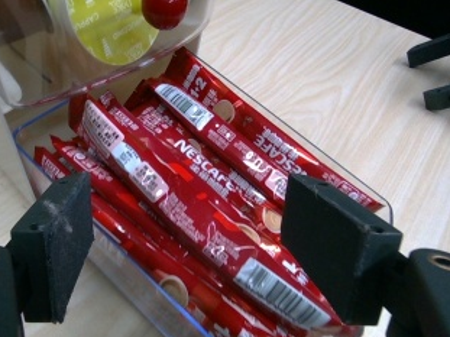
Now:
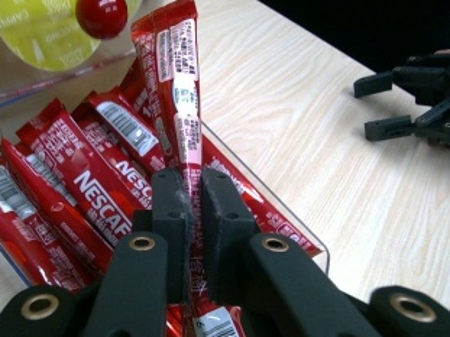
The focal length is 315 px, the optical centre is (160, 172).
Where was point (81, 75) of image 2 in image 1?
[144, 66]
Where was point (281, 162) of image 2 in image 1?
[334, 140]
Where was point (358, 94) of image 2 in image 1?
[413, 64]
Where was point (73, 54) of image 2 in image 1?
[134, 48]
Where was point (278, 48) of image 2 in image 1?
[319, 26]
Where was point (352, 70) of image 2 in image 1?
[404, 39]
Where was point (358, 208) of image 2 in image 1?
[424, 181]
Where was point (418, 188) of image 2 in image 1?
out of view
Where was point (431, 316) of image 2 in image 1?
on the gripper
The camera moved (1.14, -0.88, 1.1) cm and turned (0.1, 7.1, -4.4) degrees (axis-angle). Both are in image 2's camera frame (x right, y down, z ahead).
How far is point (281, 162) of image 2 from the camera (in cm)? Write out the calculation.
Same point in image 1: (334, 140)
Lens distortion: small
Without the rotation = (334, 140) rotated by (-0.1, -7.1, 4.4) degrees = (288, 154)
Parallax in y = 154 - 162 = -8 px, too small to triangulate
Estimated depth ~ 29.1 cm
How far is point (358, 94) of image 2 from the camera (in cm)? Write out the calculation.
Same point in image 1: (413, 64)
Lens distortion: small
Without the rotation = (413, 64) rotated by (-0.1, -7.1, 4.4) degrees = (361, 90)
Parallax in y = 90 - 94 = -4 px, too small to triangulate
Estimated depth ~ 39.9 cm
